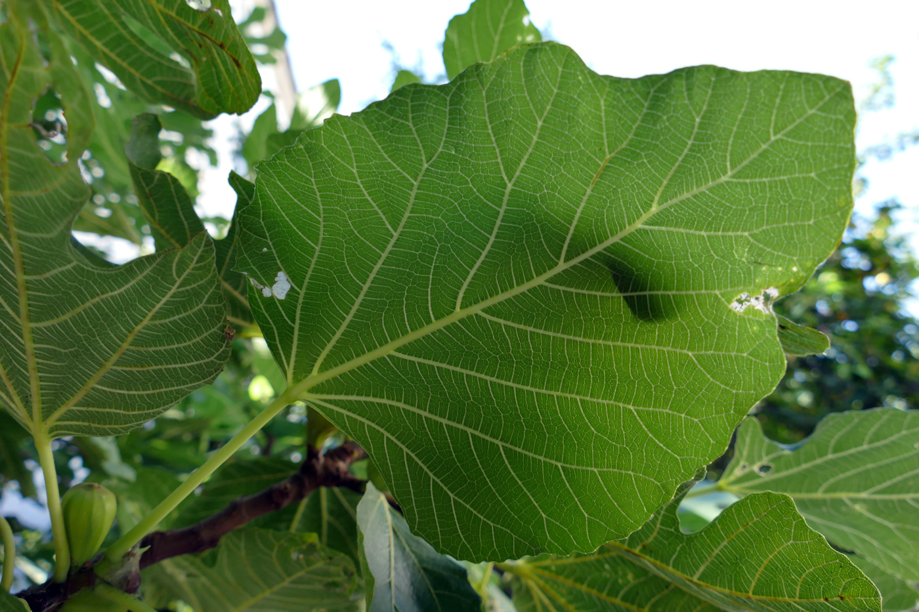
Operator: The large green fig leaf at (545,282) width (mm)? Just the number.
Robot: 161
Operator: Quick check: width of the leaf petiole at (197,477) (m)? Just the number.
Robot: 0.004
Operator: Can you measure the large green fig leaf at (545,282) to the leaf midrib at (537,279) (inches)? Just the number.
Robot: 0.1
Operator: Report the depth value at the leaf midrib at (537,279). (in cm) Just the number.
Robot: 17.6
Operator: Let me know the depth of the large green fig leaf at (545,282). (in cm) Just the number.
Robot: 17.6
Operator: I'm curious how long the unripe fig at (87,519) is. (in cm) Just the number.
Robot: 2.4
